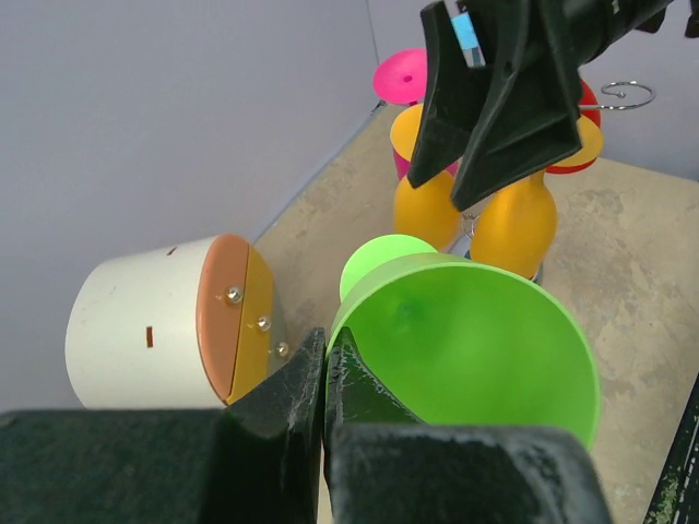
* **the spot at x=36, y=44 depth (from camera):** 47.1cm.
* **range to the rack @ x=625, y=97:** 69.3cm.
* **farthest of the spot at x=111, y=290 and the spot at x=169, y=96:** The spot at x=169, y=96.
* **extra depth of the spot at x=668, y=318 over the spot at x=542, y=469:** 54.6cm.
